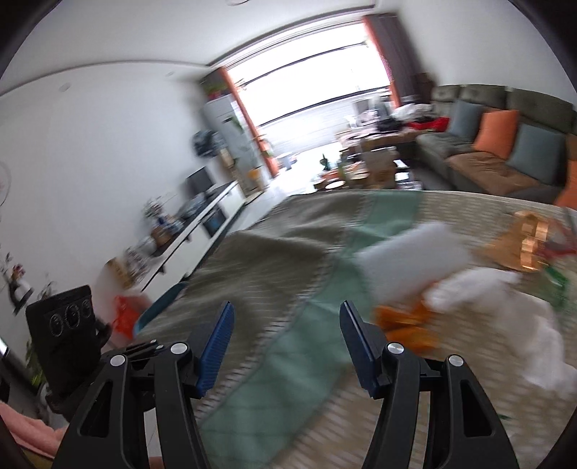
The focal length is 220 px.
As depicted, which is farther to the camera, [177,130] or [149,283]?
[177,130]

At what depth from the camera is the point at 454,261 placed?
0.172 metres

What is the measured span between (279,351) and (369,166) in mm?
1039

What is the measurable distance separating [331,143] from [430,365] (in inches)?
188.59

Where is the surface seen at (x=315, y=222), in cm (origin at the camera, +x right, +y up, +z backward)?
(4.8, 4.0, -34.6)

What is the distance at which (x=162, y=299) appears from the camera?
0.490 m

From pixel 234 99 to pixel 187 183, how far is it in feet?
5.621

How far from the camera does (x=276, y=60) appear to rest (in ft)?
10.546

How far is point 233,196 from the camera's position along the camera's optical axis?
108.63 inches

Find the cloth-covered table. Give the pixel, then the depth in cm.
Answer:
(274, 364), 18.4 cm

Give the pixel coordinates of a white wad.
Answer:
[479, 286]

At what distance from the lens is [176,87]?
237.7 cm

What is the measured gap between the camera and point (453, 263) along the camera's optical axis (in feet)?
0.565

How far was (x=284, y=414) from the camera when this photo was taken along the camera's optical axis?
0.143 meters

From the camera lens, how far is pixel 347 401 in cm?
13.6

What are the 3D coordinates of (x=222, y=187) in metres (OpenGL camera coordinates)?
(-0.842, 0.827, -2.831)

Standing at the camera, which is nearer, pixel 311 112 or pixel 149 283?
pixel 149 283

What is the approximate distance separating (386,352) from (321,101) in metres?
4.983

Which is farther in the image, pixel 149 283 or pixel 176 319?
pixel 149 283
